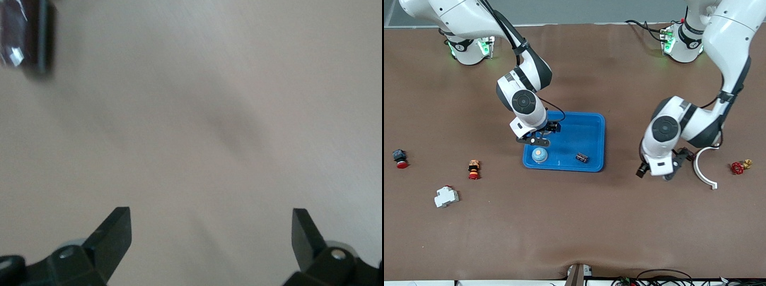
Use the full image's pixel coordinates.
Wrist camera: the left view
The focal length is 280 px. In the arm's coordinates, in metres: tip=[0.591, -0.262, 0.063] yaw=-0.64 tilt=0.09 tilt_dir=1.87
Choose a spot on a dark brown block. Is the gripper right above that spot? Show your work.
Dark brown block: at (28, 32)
Spot straight below the gripper: (222, 189)
Gap right in the picture ~ -0.153 m
Gap up in the picture ~ 0.134 m
Picture right, in the arm's axes = (cos(yaw), sin(yaw)) = (cos(-0.64), sin(-0.64)) = (0.802, -0.597)
Picture up, in the arm's axes = (-sin(yaw), cos(yaw)) = (0.597, 0.802)
Move = gap right * picture right + gap up * picture up = -0.153 * (0.802, -0.597) + 0.134 * (0.597, 0.802) = (-0.043, 0.199) m
Target = tip + move = (0.591, -0.262) + (-0.043, 0.199) = (0.548, -0.063) m
Distance to move = sqrt((-0.043)**2 + 0.199**2) = 0.204 m
Lined up (within 0.02 m)? 0.204 >= 0.02, so no
